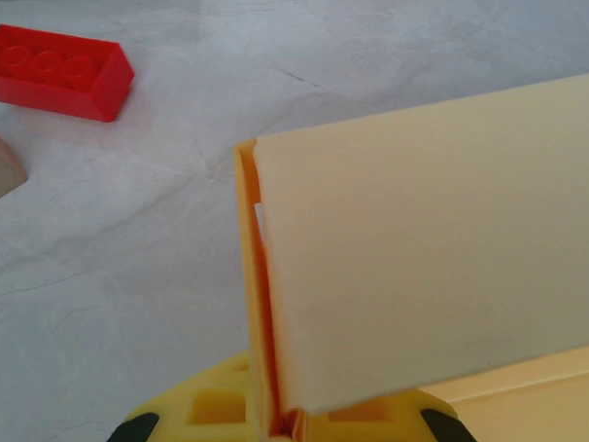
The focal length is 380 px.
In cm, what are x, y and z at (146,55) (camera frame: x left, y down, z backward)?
(7.9, -8.9, -20.2)

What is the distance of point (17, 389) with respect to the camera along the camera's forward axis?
136mm

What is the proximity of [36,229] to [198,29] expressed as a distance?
0.434ft

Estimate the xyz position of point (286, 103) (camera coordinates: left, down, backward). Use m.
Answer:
(0.004, -0.057, -0.187)

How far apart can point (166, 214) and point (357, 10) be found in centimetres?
15.3

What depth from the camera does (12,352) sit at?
141 mm

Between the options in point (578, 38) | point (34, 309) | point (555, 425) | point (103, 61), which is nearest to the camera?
point (555, 425)

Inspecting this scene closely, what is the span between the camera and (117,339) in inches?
5.63

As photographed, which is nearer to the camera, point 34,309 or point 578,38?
point 34,309

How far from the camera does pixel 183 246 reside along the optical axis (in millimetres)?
158

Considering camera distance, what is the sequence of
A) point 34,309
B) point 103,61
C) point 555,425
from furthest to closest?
1. point 103,61
2. point 34,309
3. point 555,425

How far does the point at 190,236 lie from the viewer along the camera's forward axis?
160 mm

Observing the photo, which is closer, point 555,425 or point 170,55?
point 555,425

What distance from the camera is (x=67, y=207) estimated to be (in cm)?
16.6

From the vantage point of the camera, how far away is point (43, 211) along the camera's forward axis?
0.17 meters

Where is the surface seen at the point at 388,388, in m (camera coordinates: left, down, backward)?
(-0.010, 0.019, -0.042)

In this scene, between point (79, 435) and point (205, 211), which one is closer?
point (79, 435)

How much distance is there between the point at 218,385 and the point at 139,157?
0.13 meters

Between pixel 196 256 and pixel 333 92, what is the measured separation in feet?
0.34

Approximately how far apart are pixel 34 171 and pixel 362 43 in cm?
17.4

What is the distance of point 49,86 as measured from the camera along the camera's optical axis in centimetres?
16.3

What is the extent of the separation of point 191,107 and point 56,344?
11.9 cm

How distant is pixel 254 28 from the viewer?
0.683 ft
